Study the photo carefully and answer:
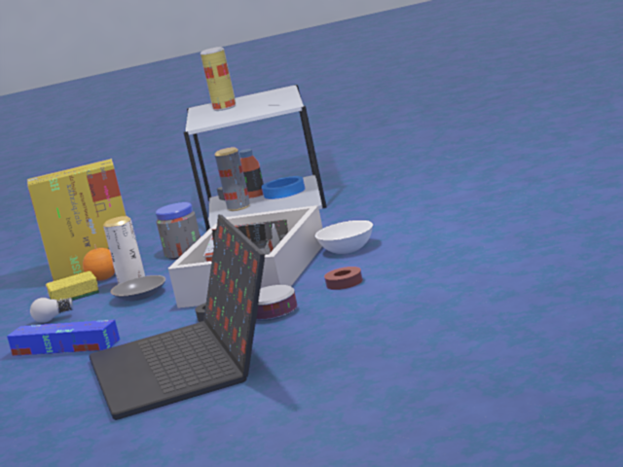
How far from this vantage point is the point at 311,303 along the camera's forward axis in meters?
2.279

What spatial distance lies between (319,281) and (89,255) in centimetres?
53.4

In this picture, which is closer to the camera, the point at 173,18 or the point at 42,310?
the point at 42,310

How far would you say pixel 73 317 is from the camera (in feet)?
8.136

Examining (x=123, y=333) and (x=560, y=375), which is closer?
(x=560, y=375)

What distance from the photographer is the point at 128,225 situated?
2.556 meters

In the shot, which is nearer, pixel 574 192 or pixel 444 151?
pixel 574 192

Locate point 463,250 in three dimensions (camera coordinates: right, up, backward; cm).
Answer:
(27.0, -3.0, -238.5)

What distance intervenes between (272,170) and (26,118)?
2.020 metres

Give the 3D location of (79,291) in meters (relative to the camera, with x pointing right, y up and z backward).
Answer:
(-0.446, -0.111, -2.586)

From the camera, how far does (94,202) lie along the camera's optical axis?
2.692m

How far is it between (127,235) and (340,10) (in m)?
3.603

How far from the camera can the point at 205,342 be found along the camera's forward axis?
2153mm

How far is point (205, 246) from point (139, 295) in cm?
15.9

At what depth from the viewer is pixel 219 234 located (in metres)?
2.209

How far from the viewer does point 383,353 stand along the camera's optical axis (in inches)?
78.14

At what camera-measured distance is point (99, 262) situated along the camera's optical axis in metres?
2.647
